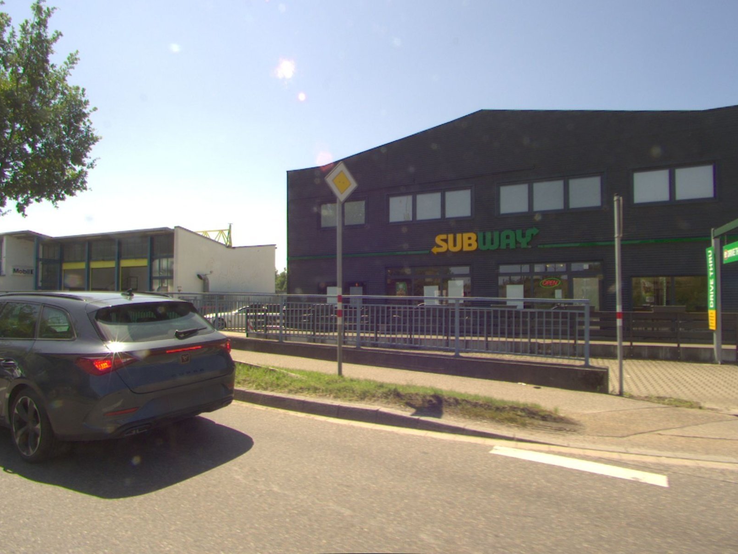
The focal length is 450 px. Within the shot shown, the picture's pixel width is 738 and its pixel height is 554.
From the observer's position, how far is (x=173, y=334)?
4.13 metres

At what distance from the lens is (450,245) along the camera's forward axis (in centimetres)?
1754

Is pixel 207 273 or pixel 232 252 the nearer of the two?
pixel 207 273

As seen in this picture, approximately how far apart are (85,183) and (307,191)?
9256 millimetres

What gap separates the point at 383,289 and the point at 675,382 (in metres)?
11.2

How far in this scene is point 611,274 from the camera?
604 inches

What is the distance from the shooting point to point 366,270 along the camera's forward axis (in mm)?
19148

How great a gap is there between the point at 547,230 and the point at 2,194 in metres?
17.0

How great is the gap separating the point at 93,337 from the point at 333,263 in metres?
16.0

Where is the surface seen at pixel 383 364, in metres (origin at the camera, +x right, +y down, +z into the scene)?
(0.29, 1.67, 8.89)

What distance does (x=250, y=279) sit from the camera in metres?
36.2

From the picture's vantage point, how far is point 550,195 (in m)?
16.4

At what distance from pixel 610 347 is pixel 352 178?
9.81 meters

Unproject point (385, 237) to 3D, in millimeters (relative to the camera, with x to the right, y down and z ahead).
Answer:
(687, -1563, 18814)

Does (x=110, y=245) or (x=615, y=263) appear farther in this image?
(x=110, y=245)

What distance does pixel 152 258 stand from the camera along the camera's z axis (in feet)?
101

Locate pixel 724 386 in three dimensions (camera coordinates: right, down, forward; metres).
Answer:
(6.96, 2.06, 8.85)

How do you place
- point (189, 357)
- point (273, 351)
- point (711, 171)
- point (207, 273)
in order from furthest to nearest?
point (207, 273), point (711, 171), point (273, 351), point (189, 357)

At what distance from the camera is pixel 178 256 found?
1163 inches

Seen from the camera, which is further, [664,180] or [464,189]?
[464,189]

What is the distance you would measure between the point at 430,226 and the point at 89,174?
38.2ft

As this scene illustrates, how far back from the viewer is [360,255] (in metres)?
19.2

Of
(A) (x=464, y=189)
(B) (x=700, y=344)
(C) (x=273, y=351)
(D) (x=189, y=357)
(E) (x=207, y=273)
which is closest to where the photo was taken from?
(D) (x=189, y=357)
